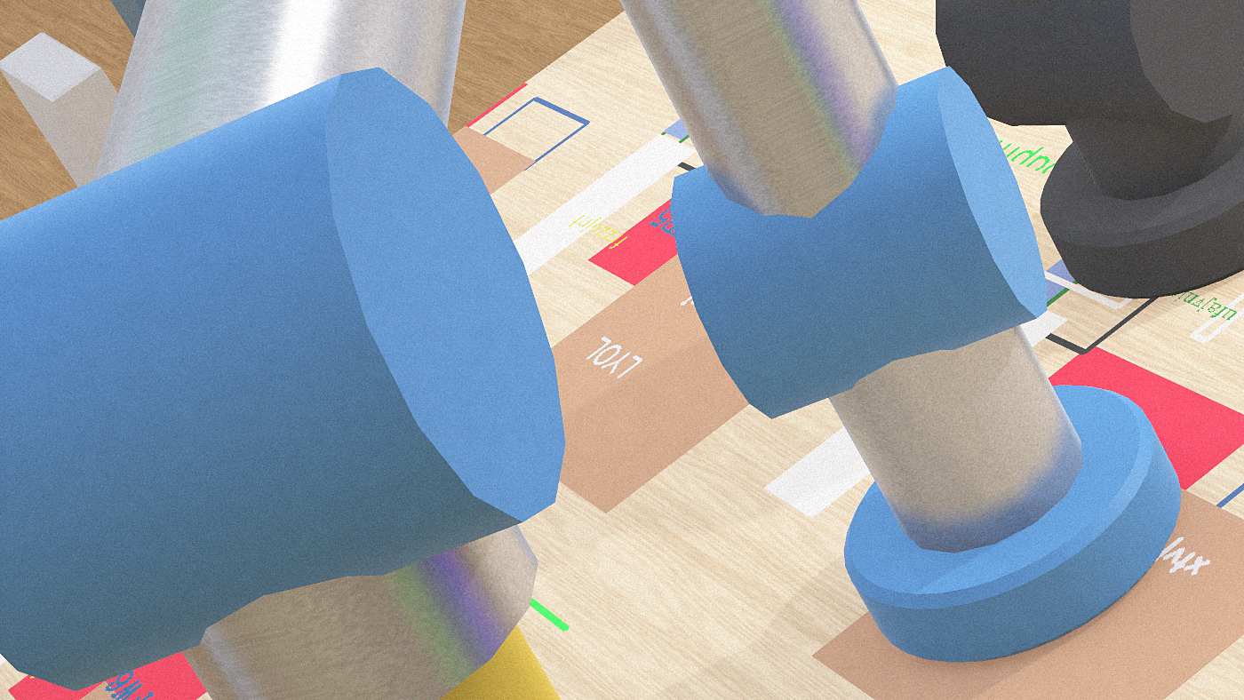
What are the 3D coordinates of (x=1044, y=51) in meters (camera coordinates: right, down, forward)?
(0.172, -0.122, 1.433)

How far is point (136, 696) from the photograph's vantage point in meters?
1.619

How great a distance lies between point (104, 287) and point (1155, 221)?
83.0cm

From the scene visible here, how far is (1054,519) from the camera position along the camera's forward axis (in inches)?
51.70

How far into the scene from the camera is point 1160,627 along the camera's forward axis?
1288mm

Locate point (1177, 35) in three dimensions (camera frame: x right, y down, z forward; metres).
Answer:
(0.224, -0.126, 1.414)

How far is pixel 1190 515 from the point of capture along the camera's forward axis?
4.384 ft

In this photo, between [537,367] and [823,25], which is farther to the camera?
[823,25]

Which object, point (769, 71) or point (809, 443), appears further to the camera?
point (809, 443)

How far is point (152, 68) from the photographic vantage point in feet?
2.547

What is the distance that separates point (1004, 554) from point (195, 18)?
59.5 centimetres

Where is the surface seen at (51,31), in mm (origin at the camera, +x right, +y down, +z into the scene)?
(-872, -486, 5361)

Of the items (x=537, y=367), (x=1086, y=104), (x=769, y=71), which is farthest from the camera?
(x=1086, y=104)

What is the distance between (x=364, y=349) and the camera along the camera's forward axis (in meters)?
0.669

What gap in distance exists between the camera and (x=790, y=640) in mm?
1398

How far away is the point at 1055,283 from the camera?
1523 millimetres

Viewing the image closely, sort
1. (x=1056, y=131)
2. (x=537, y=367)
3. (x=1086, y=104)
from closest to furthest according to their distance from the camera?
(x=537, y=367) < (x=1086, y=104) < (x=1056, y=131)

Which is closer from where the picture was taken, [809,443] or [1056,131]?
[809,443]

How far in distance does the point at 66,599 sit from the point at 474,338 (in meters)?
0.098

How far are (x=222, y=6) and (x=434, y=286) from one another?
0.370 feet

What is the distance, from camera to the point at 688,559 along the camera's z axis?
1.485 meters

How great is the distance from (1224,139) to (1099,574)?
24.4cm

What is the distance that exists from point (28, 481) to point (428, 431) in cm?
8.2
